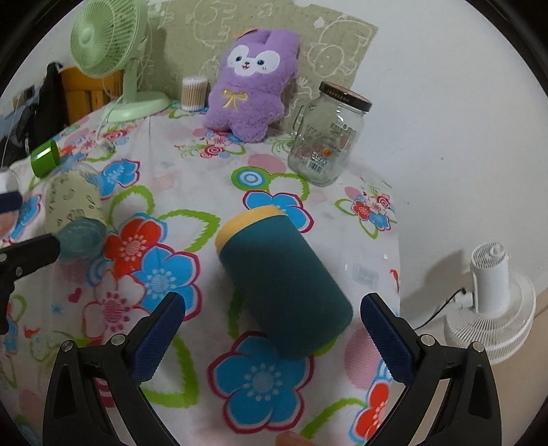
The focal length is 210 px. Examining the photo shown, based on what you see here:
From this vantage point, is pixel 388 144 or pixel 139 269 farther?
pixel 388 144

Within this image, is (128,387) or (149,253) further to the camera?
(149,253)

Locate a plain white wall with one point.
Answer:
(445, 103)

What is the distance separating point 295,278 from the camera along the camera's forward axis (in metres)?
0.133

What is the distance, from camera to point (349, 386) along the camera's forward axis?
0.452 ft

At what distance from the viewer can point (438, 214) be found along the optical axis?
0.384 m

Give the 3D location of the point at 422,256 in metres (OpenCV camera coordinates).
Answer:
(0.413, 0.063, 0.477)

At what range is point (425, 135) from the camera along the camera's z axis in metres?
0.292

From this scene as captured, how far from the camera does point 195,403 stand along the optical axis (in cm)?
10.6

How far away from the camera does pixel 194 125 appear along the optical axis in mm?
335

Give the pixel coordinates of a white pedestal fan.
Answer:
(493, 302)

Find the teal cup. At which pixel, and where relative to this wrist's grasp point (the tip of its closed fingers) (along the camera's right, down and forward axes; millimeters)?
(282, 280), offset (5, -7, 3)

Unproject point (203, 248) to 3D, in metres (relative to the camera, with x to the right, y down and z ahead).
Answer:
(-0.064, 0.014, 0.188)

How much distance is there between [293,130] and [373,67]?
209 millimetres

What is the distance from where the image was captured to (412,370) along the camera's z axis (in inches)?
2.07

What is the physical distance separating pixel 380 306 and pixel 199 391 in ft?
0.435

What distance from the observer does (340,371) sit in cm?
14.6

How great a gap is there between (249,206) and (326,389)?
0.202 meters

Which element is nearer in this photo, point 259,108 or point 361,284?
point 361,284
